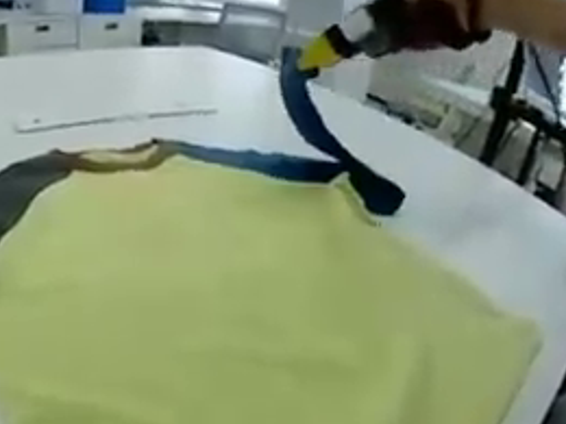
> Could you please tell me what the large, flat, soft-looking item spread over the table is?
It looks like a piece of fabric, possibly a garment or a cloth.
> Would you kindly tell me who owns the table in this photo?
Sorry, the photo can't show that.
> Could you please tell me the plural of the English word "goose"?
Geese.
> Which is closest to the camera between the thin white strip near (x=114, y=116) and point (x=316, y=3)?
The thin white strip near (x=114, y=116), by the look of it.
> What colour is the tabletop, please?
White.
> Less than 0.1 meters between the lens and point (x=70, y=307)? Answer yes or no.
no
